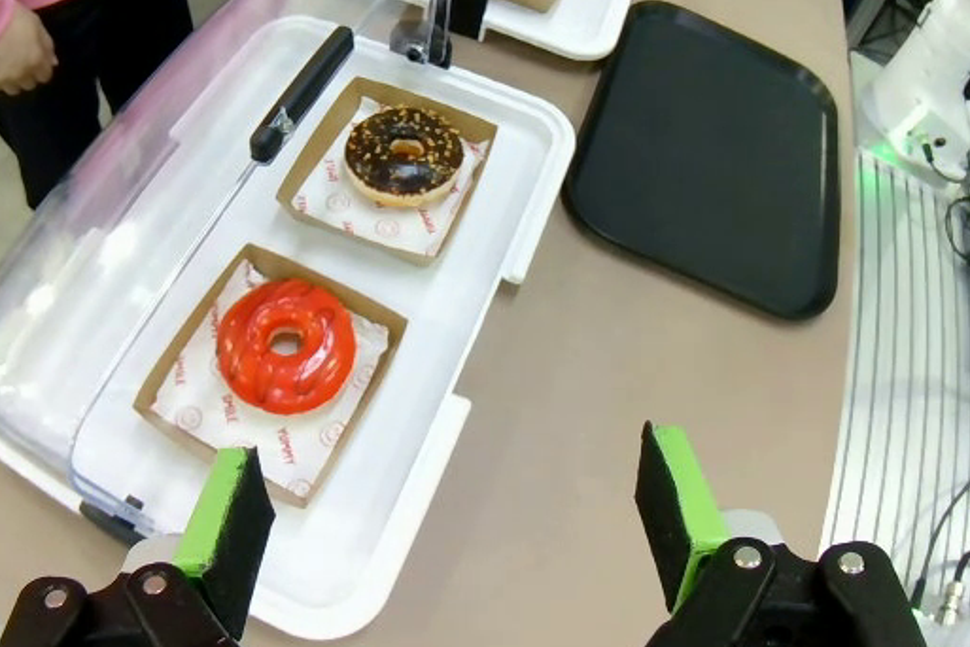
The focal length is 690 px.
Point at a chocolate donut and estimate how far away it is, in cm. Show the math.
Pixel: (405, 150)
Endpoints: (344, 152), (461, 161)
Size in pixels = √((461 - 344)² + (161 - 152)²) = 117 px
Physical size ≈ 9.2 cm
Distance from the camera = focal length × physical size / size in pixels = 690 × 9.2 / 117 = 54.3 cm
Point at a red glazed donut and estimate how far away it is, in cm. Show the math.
Pixel: (278, 383)
Endpoints: (218, 346), (354, 346)
Size in pixels = 354 - 218 = 136 px
Physical size ≈ 8.8 cm
Distance from the camera = focal length × physical size / size in pixels = 690 × 8.8 / 136 = 44.6 cm
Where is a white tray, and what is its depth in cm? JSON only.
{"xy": [581, 27], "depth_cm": 66.4}
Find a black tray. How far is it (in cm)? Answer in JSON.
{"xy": [708, 161], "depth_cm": 59.3}
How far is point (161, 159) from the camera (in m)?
0.327
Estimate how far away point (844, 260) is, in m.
0.546
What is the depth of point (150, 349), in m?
0.460
